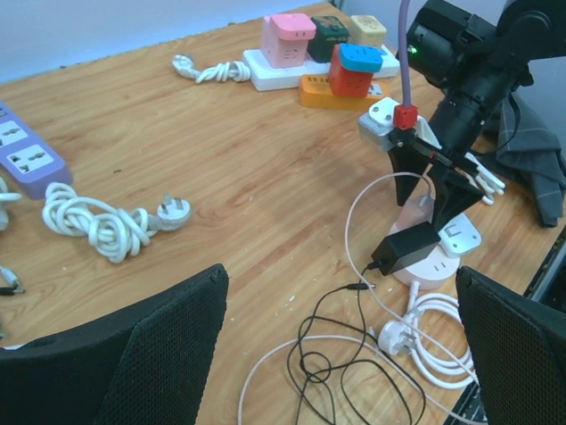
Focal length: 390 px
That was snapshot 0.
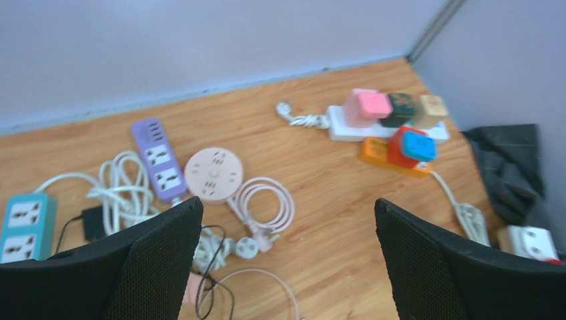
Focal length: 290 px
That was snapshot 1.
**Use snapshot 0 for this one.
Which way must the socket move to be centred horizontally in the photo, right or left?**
right

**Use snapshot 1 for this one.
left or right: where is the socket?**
left

